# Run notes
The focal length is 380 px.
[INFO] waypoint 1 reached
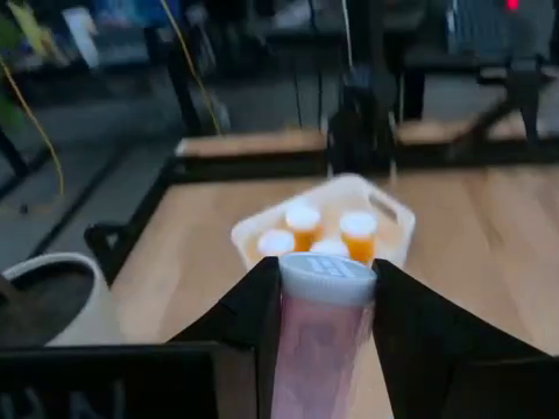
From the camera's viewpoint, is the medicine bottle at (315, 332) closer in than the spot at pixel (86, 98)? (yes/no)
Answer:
yes
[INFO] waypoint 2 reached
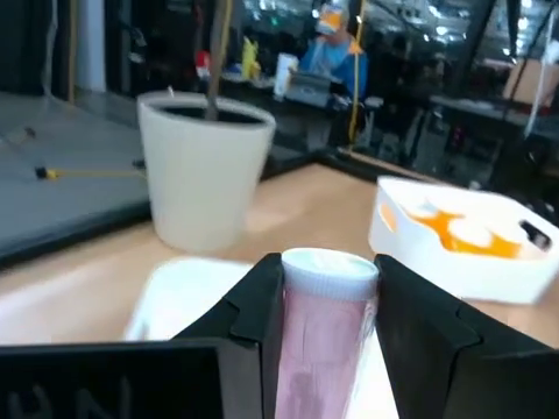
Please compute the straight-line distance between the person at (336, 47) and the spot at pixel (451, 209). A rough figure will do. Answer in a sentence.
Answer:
The 3D distance between the person at (336, 47) and the spot at pixel (451, 209) comes to 2.3 metres.
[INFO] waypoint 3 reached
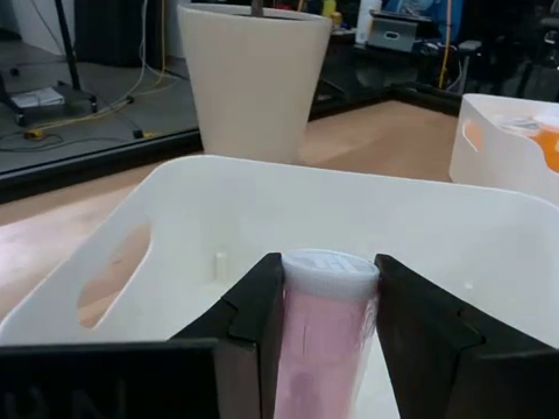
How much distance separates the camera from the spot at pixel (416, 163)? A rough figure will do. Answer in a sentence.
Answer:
The camera sees the spot at pixel (416, 163) at a depth of 0.4 metres.
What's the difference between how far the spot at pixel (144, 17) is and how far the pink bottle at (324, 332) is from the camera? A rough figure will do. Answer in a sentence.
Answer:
Subtracting the depth of the pink bottle at (324, 332) from that of the spot at pixel (144, 17) gives 3.8 metres.
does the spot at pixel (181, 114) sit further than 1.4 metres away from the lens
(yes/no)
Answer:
yes
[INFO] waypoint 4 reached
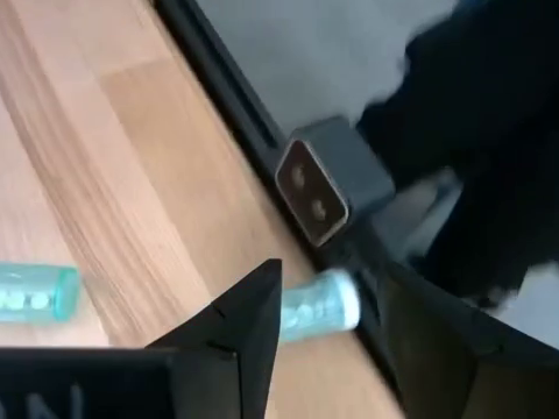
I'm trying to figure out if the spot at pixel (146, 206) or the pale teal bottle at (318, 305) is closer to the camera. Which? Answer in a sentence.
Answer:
Checking the spot at pixel (146, 206) against the pale teal bottle at (318, 305), the one with less depth is the pale teal bottle at (318, 305).
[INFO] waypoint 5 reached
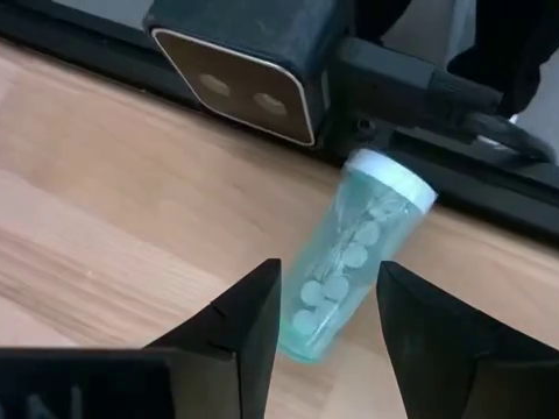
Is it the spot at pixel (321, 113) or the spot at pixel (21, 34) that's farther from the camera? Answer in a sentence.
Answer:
Of the spot at pixel (321, 113) and the spot at pixel (21, 34), the one with the larger depth is the spot at pixel (21, 34).
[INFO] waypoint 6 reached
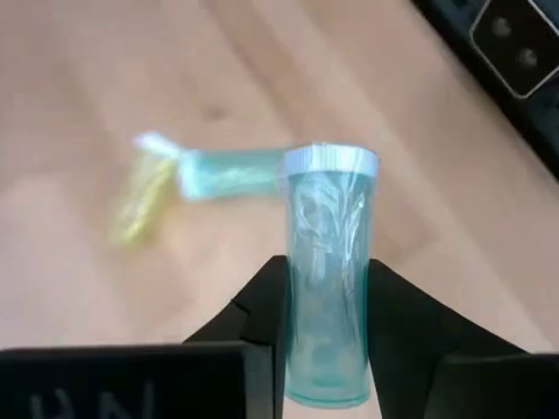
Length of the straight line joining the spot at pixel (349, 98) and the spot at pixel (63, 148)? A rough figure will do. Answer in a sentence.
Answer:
The estimated distance from the spot at pixel (63, 148) to the spot at pixel (349, 98) is 0.2 metres.
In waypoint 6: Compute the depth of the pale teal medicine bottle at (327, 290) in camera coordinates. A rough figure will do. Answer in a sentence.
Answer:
The pale teal medicine bottle at (327, 290) appears at a camera distance of 0.1 metres.
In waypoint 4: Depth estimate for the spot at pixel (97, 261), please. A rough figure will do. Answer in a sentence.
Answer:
From the lens, the spot at pixel (97, 261) is about 0.2 metres away.
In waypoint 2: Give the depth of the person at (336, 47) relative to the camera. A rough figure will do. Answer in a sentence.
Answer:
Seen from the camera, the person at (336, 47) lies at a depth of 2.5 metres.
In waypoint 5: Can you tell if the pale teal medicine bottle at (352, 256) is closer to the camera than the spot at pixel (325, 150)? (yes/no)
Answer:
yes
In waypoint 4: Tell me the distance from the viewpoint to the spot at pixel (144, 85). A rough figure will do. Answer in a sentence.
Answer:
The range from the camera to the spot at pixel (144, 85) is 0.2 metres.
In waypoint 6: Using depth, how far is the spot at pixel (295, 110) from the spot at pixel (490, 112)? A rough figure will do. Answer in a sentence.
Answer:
A straight line from the spot at pixel (295, 110) to the spot at pixel (490, 112) would be 0.1 metres long.
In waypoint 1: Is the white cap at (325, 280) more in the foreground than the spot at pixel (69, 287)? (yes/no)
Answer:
yes
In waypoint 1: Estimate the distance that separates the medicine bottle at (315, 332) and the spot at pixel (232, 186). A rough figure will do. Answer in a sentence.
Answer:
In the real scene, the medicine bottle at (315, 332) and the spot at pixel (232, 186) are separated by 0.6 metres, point to point.
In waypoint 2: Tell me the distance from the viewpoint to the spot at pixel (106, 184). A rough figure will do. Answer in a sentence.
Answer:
The spot at pixel (106, 184) appears at a camera distance of 2.5 metres.
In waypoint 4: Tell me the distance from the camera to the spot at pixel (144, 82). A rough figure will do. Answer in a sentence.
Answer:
The photo places the spot at pixel (144, 82) at a depth of 0.2 metres.
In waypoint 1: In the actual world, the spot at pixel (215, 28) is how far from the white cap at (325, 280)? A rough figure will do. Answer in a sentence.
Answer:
Between the spot at pixel (215, 28) and the white cap at (325, 280), the distance is 2.9 metres.
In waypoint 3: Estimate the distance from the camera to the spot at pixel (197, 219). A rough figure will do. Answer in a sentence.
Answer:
The distance from the camera to the spot at pixel (197, 219) is 0.2 metres.
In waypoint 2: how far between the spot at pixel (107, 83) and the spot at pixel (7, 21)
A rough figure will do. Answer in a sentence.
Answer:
A string stretched from the spot at pixel (107, 83) to the spot at pixel (7, 21) would measure 1.0 metres.
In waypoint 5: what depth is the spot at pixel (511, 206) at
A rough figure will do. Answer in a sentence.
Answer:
In camera coordinates, the spot at pixel (511, 206) has a depth of 0.1 metres.
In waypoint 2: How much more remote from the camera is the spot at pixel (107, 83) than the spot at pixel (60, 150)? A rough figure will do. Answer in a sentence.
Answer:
The depth of the spot at pixel (107, 83) minus the depth of the spot at pixel (60, 150) comes out to 1.4 metres.
